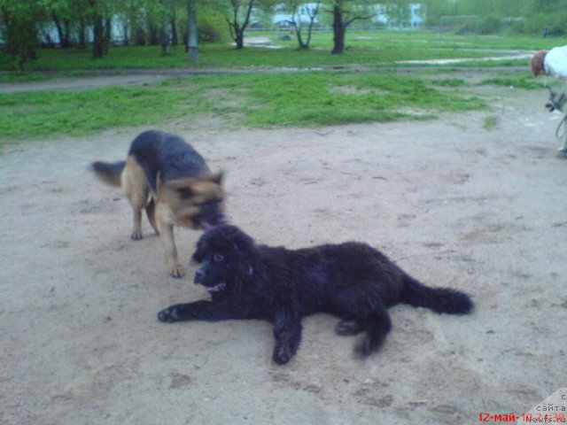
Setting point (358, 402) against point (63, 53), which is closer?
point (358, 402)

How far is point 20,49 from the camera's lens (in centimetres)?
2428

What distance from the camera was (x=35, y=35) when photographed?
25.5 meters

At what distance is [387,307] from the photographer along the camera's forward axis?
14.0 feet

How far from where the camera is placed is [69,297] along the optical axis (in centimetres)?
467

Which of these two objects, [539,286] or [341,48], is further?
[341,48]

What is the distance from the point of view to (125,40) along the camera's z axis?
1772 inches

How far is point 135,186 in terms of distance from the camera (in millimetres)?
5914

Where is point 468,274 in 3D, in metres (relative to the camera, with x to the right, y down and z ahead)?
(1.56, 0.53, 4.86)

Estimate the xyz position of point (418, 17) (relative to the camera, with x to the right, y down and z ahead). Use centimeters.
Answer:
(1240, -1793, 5288)

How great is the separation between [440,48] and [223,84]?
22.6 m

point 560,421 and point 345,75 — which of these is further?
point 345,75

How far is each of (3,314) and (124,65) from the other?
2330 cm

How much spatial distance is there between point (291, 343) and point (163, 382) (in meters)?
0.84

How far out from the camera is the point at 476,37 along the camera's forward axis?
45.3 m

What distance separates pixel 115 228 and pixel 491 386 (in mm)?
4326

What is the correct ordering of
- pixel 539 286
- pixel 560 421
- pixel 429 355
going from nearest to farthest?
pixel 560 421 < pixel 429 355 < pixel 539 286

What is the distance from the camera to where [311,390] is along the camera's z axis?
11.1 ft

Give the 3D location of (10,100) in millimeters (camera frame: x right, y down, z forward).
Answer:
(-7176, -2942, 15125)

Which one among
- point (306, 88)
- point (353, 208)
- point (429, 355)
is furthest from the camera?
point (306, 88)

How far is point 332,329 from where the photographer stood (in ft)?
13.3

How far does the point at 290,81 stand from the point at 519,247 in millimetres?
12855

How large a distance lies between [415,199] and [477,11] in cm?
4650
